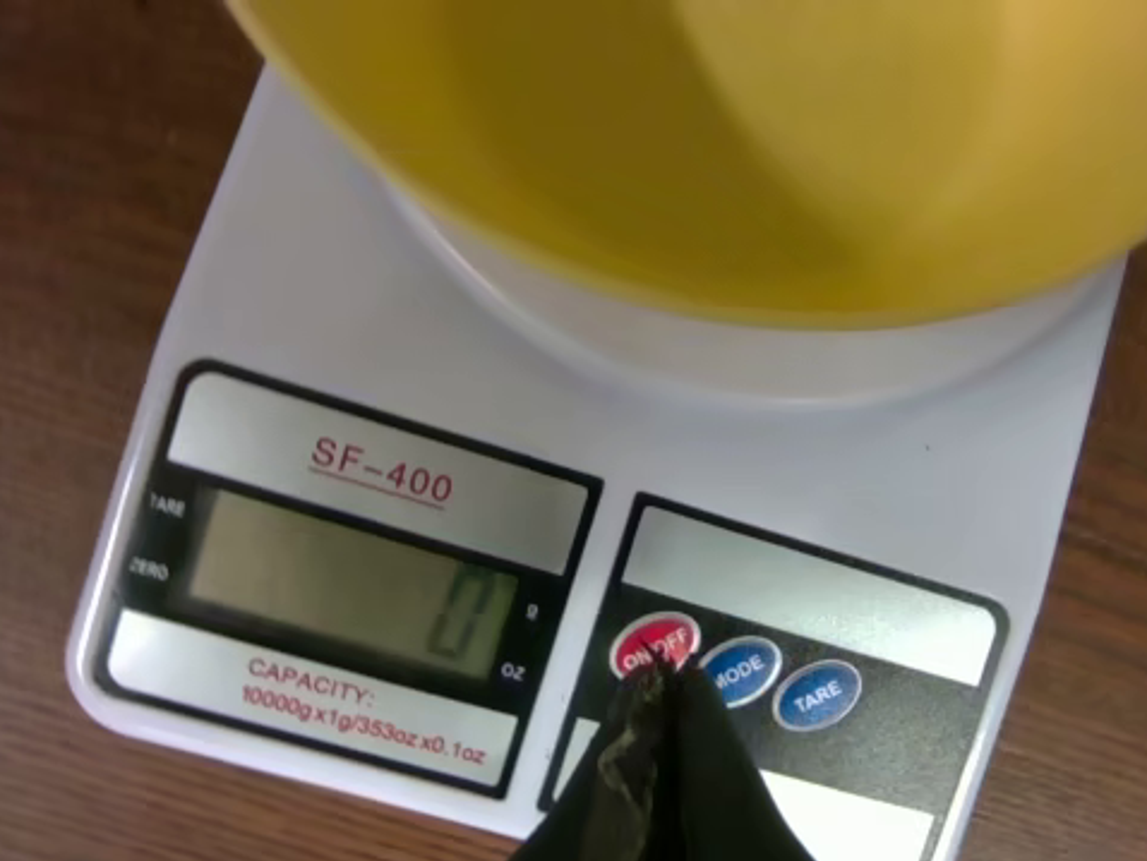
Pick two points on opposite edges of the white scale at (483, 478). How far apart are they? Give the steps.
Real size: about 15.2 cm
Edges: (141, 400), (1040, 598)
Apparent size = sqrt((1040 - 141)^2 + (598 - 400)^2) = 921 px
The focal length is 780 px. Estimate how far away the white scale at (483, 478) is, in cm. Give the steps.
Distance from the camera = focal length * real size / apparent size = 780 * 15.2 / 921 = 12.9 cm
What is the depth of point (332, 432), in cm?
12.3
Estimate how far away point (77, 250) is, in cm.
14.1
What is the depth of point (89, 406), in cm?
13.9
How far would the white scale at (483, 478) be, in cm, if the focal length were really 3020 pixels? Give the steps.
Distance from the camera = focal length * real size / apparent size = 3020 * 15.2 / 921 = 49.8 cm
